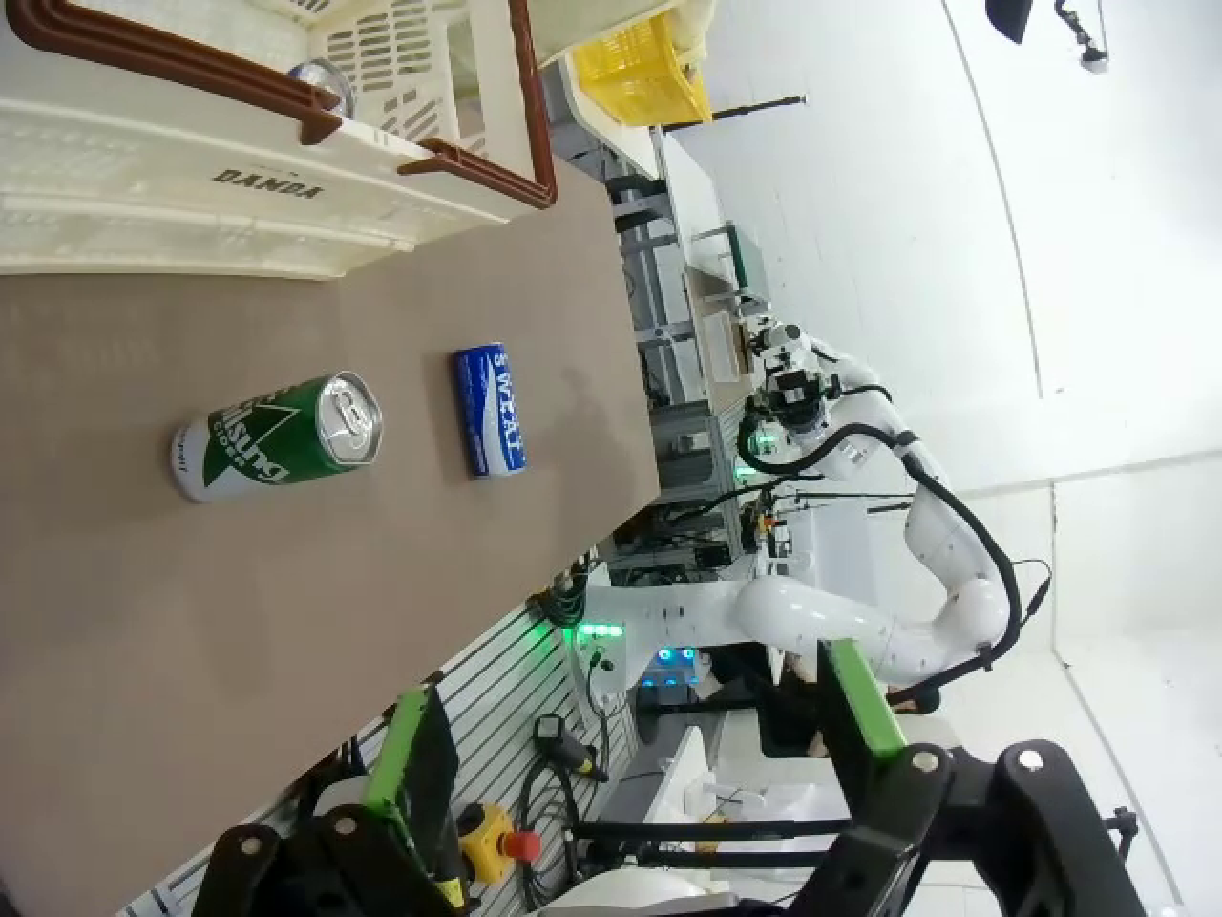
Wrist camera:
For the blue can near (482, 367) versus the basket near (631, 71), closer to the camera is the blue can.
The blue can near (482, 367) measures 5.0 cm across.
